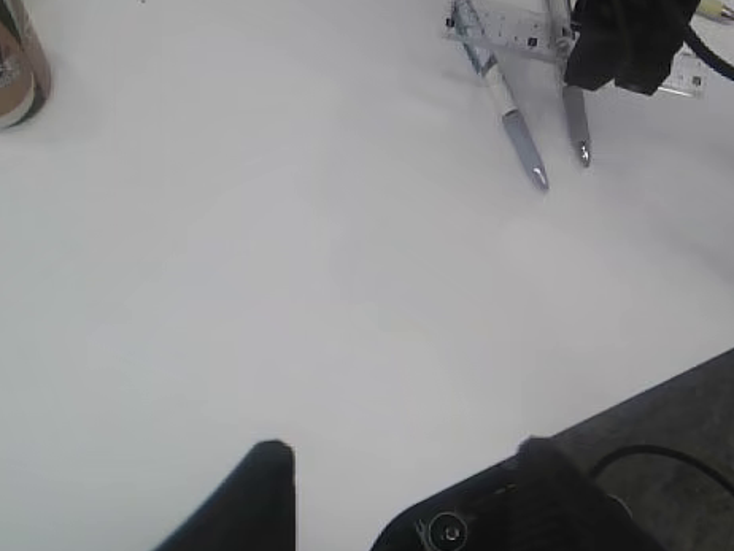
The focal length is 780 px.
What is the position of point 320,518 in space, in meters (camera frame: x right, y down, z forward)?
(-0.025, 0.128, 0.410)

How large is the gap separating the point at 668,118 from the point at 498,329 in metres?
0.192

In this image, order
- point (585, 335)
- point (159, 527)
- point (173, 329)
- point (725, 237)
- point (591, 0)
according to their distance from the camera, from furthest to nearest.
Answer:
point (725, 237)
point (585, 335)
point (173, 329)
point (159, 527)
point (591, 0)

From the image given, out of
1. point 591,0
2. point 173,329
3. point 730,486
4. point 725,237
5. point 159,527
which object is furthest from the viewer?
point 730,486

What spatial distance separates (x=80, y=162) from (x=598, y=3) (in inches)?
11.14

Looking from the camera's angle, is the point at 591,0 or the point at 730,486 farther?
the point at 730,486

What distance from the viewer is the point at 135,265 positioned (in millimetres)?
429

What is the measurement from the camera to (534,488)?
0.102 m

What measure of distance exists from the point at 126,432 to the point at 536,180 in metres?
0.279

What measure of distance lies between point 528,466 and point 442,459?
333 mm

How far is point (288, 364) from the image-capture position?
429 millimetres

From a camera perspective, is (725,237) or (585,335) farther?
(725,237)

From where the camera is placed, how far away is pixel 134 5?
0.470 m

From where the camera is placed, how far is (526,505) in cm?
10.7

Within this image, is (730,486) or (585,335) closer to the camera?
(585,335)

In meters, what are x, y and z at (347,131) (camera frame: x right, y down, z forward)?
(-0.012, -0.087, 0.472)

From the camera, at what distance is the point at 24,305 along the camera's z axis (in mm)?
414

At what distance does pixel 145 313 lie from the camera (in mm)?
423

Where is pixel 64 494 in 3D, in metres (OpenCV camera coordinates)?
(-0.150, 0.109, 0.392)

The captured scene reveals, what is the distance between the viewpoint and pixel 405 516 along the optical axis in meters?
0.420

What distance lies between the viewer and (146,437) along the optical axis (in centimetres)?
40.6

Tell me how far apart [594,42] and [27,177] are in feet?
0.997

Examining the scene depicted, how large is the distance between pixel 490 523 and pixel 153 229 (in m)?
0.646
